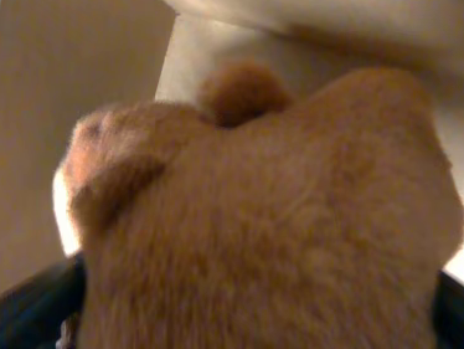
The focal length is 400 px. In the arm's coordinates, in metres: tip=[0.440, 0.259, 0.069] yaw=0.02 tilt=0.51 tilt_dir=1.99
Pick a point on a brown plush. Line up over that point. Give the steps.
Brown plush: at (267, 210)
Going straight down, the gripper lands at: (249, 281)
Error right in the image ≈ 0.008 m
Error up in the image ≈ 0.020 m
Image right, in the arm's axes = (cos(yaw), sin(yaw)) = (cos(0.02), sin(0.02)) = (1.000, 0.020)
Image up, in the arm's axes = (-sin(yaw), cos(yaw)) = (-0.020, 1.000)
Move = error right × image right + error up × image up = 0.008 × (1.000, 0.020) + 0.020 × (-0.020, 1.000) = (0.008, 0.020) m
Target = tip + move = (0.440, 0.259) + (0.008, 0.020) = (0.448, 0.279) m
Distance to move = √(0.008² + 0.020²) = 0.022 m
Lined up before the move (within 0.02 m)? 0.022 ≥ 0.02, so no
